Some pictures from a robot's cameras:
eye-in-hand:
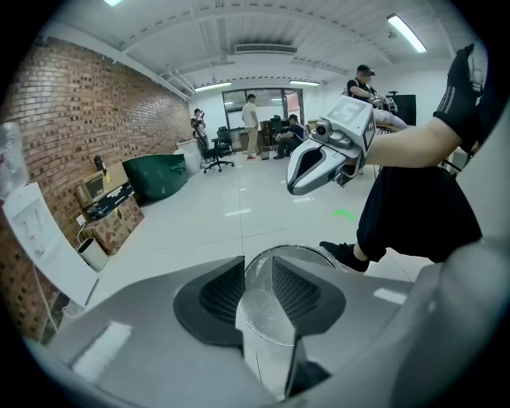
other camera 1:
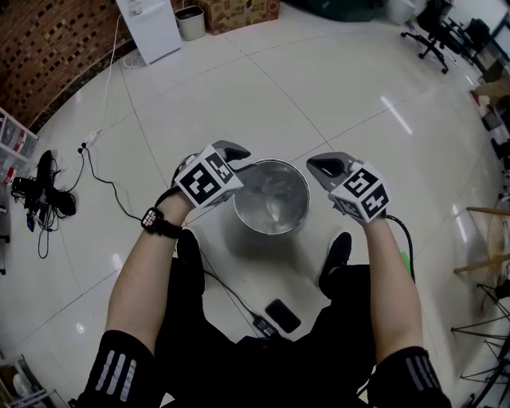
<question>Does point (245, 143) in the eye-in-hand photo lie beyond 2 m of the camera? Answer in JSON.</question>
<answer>{"value": true}</answer>
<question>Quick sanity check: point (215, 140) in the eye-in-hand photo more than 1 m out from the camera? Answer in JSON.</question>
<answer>{"value": true}</answer>
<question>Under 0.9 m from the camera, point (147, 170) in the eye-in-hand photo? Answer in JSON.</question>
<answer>{"value": false}</answer>
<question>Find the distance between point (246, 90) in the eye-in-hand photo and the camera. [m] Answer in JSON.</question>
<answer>{"value_m": 3.60}</answer>
